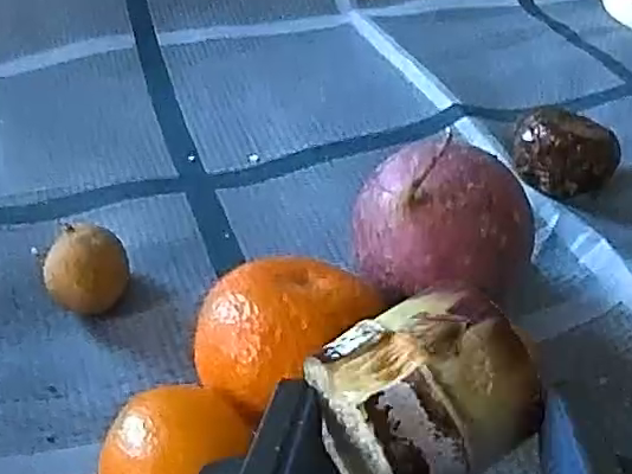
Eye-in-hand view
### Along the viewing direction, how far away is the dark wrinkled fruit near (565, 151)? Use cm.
~24.5cm

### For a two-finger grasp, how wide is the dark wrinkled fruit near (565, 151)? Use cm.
~3.8cm

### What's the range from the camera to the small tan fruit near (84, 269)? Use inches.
~7.3in

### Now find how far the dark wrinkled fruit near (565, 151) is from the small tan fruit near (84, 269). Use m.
~0.158m

